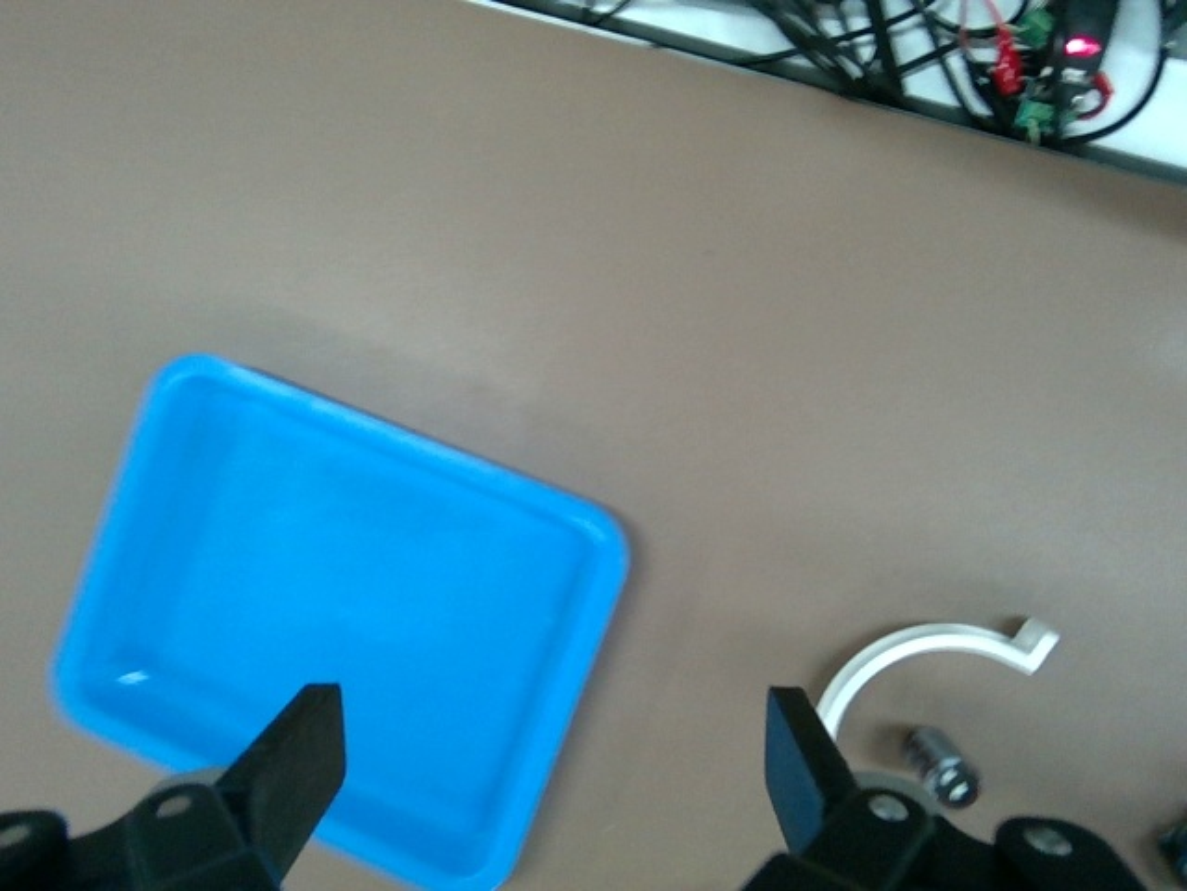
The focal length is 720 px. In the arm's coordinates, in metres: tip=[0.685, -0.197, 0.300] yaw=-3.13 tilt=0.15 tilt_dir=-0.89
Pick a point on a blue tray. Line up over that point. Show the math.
Blue tray: at (290, 539)
Spot straight below the gripper: (628, 565)
Offset right in the picture ≈ -0.229 m
Offset up in the picture ≈ 0.017 m
Picture right, in the arm's axes = (cos(yaw), sin(yaw)) = (cos(-3.13), sin(-3.13)) = (-1.000, -0.012)
Picture up, in the arm's axes = (-sin(yaw), cos(yaw)) = (0.012, -1.000)
Move = offset right × picture right + offset up × picture up = -0.229 × (-1.000, -0.012) + 0.017 × (0.012, -1.000) = (0.229, -0.014) m
Target = tip + move = (0.685, -0.197) + (0.229, -0.014) = (0.914, -0.211) m
Distance to move = √(0.229² + (-0.014)²) = 0.229 m
Already lined up (within 0.02 m)? 0.229 ≥ 0.02, so no
